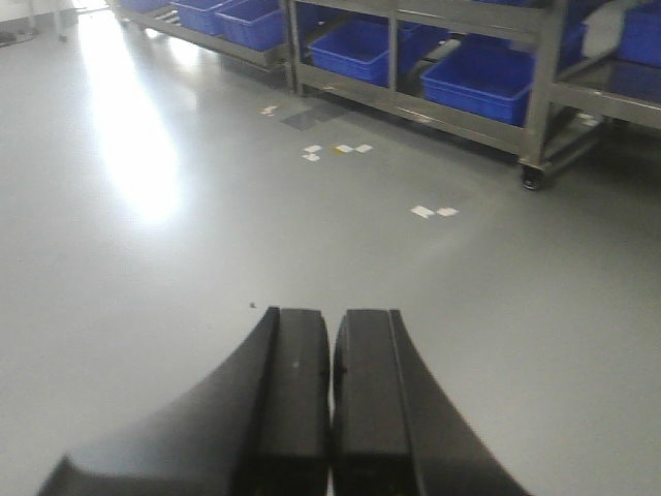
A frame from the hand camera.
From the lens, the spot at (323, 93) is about 265.9 cm away.
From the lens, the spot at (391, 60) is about 209.6 cm away.
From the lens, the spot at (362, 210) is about 174.0 cm away.
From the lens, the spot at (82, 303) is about 143.0 cm away.
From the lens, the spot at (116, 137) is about 233.4 cm away.
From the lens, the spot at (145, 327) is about 134.0 cm away.
